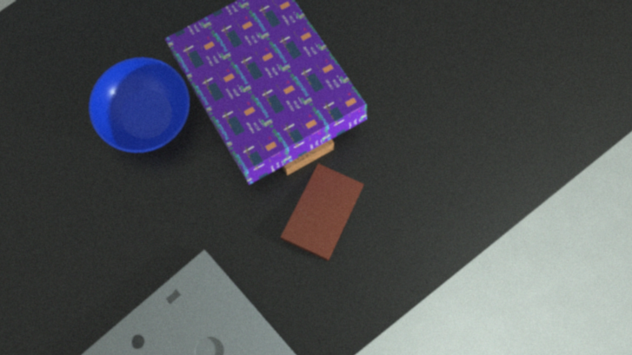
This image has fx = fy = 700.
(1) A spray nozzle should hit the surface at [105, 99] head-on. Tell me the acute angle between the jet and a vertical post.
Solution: 55°
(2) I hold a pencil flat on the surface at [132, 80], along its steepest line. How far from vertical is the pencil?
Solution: 43°
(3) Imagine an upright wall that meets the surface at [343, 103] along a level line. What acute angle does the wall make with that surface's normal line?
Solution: 10°
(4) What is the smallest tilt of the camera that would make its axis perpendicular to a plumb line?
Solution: 76°
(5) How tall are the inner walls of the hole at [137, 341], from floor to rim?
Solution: 1.3 centimetres
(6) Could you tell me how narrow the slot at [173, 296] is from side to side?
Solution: 1.0 centimetres
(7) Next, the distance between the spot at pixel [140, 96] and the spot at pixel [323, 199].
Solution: 29.1 centimetres
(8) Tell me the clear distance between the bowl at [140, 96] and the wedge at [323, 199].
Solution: 18.0 centimetres
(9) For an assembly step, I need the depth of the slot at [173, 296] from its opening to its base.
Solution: 0.5 centimetres
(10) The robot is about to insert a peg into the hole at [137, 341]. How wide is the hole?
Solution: 1.8 centimetres
